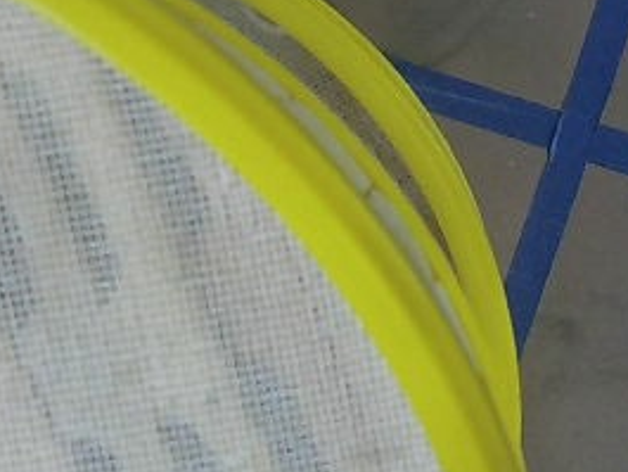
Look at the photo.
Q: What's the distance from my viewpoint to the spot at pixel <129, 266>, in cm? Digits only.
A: 17.2
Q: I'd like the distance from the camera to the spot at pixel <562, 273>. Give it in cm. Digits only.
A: 26.9
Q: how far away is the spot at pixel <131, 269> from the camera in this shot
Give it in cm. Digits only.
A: 17.2
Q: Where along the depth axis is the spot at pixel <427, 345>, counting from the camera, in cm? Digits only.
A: 13.8
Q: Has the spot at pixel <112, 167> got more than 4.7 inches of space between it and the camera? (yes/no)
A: Yes
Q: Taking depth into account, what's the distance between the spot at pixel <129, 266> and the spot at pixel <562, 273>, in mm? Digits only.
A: 132
